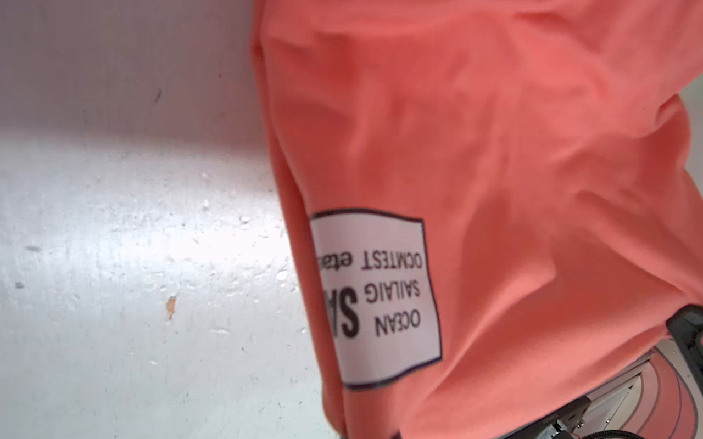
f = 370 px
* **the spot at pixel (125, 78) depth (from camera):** 10.5 cm.
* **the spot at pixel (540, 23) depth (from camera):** 15.2 cm.
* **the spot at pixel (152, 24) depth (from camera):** 10.3 cm.
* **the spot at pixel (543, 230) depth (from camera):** 17.6 cm.
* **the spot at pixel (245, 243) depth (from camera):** 14.4 cm.
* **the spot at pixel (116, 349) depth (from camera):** 13.8 cm.
